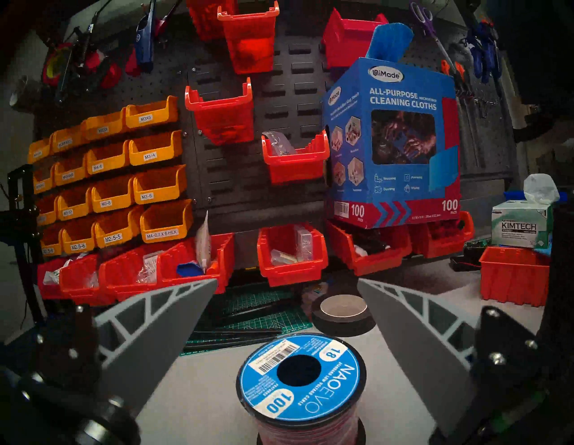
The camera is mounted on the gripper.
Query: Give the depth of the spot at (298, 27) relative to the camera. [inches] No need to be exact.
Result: 18
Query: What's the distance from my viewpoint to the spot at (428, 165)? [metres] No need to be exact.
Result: 0.30
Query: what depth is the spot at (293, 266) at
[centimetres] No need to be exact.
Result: 33
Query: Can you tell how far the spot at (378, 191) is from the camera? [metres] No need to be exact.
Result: 0.30
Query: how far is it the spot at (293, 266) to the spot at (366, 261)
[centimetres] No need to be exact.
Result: 11
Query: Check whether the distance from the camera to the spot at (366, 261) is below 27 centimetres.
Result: no
